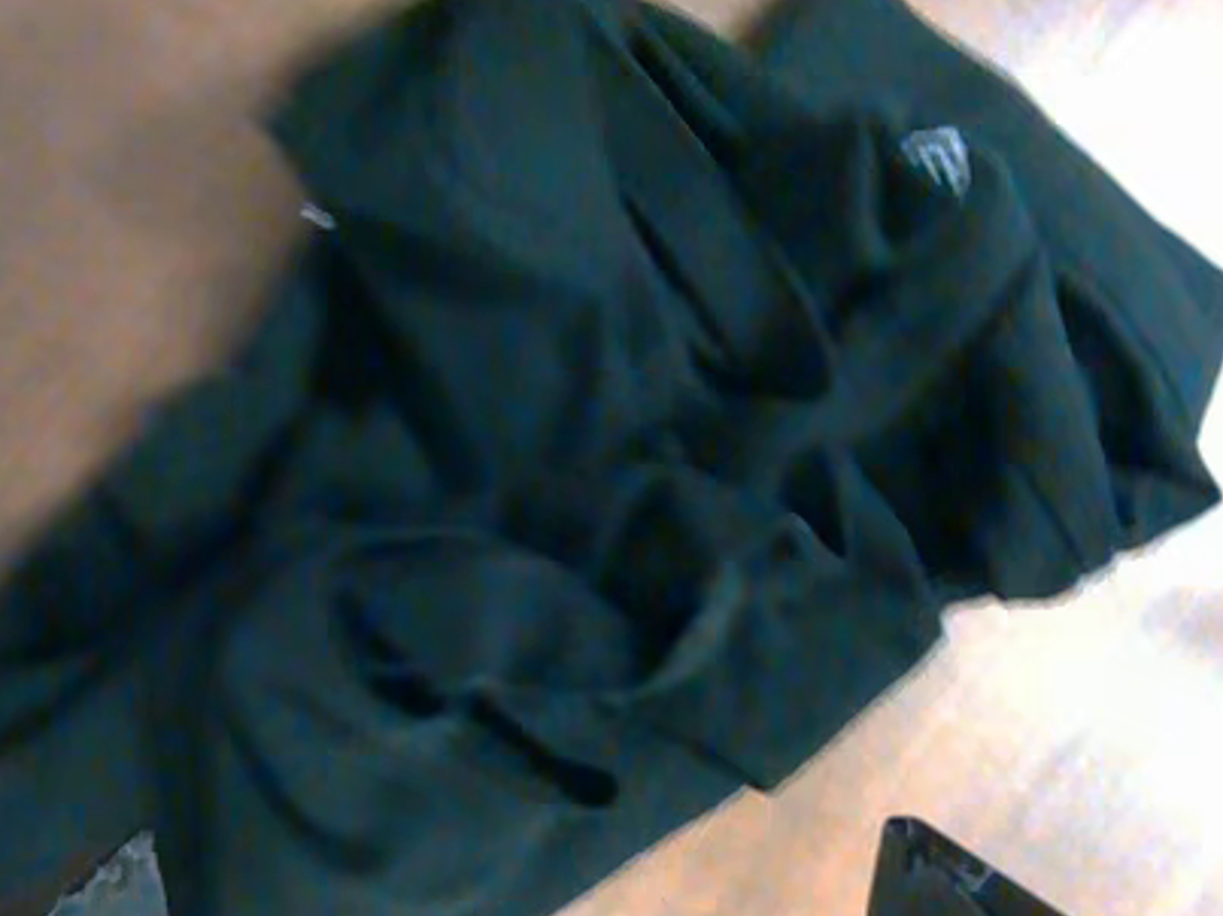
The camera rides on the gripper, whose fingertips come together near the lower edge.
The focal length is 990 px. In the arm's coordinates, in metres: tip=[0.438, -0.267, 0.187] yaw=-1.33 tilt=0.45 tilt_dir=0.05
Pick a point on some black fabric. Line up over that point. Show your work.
Black fabric: pixel (714, 383)
Going straight down, the gripper lands at: (465, 649)
Offset right in the picture: about 0.062 m
Offset up in the picture: about 0.068 m
Picture right, in the arm's axes = (cos(yaw), sin(yaw)) = (cos(-1.33), sin(-1.33)) = (0.238, -0.971)
Picture up, in the arm's axes = (-sin(yaw), cos(yaw)) = (0.971, 0.238)
Move = offset right * picture right + offset up * picture up = 0.062 * (0.238, -0.971) + 0.068 * (0.971, 0.238) = (0.081, -0.044) m
New position = tip + move = (0.438, -0.267) + (0.081, -0.044) = (0.519, -0.311) m
Distance to move = sqrt(0.081^2 + (-0.044)^2) = 0.092 m
Lined up already (within 0.02 m)? 0.092 >= 0.02, so no
